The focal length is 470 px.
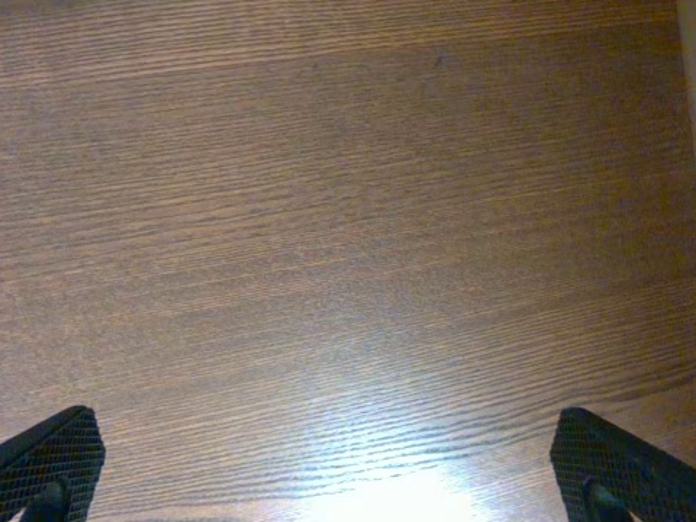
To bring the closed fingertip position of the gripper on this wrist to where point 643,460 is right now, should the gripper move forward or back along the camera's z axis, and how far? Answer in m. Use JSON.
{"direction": "back", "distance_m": 0.022}

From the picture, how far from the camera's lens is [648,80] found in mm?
346

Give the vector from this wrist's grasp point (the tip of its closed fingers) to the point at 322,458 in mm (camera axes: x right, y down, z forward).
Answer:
(-11, 90, 201)

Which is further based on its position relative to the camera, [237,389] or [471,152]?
[471,152]

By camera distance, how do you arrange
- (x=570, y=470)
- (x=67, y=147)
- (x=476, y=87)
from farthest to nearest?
(x=476, y=87) > (x=67, y=147) > (x=570, y=470)

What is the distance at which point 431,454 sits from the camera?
0.313 meters

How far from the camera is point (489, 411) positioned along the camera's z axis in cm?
32.3

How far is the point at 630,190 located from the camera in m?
0.344

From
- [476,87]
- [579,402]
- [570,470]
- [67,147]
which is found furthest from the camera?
[579,402]

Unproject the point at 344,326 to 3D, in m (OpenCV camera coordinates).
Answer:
(-0.003, 0.041, 0.297)

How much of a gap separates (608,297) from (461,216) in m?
0.127

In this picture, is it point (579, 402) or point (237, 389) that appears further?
point (579, 402)

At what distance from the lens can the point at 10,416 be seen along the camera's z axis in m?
0.252

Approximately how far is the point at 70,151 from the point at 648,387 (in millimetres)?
419

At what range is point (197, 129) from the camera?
0.893 ft

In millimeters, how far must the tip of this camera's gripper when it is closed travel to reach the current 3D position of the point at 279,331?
196

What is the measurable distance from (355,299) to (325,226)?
49 millimetres

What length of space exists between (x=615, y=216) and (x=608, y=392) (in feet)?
0.412

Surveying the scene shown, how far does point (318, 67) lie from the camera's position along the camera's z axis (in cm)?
28.8

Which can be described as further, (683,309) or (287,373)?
(683,309)

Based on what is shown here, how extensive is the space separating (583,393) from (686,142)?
199 millimetres

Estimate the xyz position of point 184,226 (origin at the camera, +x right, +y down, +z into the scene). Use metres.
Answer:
(-0.096, -0.020, 0.272)

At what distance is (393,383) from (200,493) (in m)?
0.135

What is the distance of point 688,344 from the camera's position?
1.183 feet

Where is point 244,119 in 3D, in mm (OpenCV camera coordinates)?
(-62, -85, 278)

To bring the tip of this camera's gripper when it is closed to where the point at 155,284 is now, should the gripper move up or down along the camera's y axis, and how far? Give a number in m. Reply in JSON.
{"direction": "up", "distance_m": 0.021}

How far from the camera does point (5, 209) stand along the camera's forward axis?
24.9 cm
